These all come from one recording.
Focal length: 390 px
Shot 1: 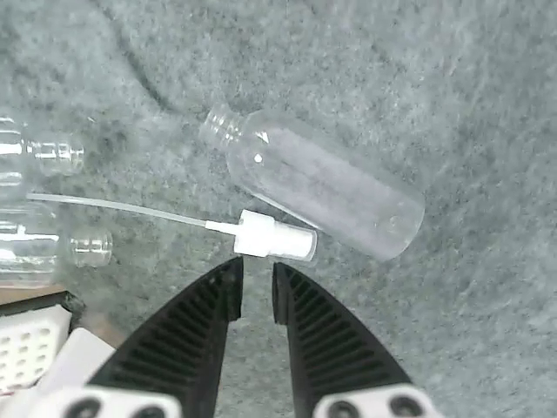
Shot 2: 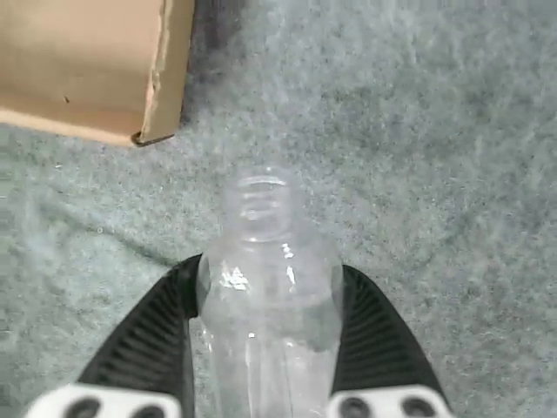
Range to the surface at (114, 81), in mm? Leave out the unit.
186
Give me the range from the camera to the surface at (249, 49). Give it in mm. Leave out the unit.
181
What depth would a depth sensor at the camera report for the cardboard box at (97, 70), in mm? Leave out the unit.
186
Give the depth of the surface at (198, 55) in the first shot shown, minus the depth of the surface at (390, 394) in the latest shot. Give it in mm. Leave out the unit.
112
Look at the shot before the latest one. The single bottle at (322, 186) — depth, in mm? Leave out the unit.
218
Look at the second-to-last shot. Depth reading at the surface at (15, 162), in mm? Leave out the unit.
196
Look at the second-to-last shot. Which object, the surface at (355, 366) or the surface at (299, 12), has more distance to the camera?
surface at (299, 12)
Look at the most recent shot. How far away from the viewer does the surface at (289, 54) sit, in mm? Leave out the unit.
181
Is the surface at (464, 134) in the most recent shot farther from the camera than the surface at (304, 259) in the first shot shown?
no
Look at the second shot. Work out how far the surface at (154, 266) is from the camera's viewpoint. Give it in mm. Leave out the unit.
205
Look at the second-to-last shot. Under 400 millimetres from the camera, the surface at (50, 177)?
yes
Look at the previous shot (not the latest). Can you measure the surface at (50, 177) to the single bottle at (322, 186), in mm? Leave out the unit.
141
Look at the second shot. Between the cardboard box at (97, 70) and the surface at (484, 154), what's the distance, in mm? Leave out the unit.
189
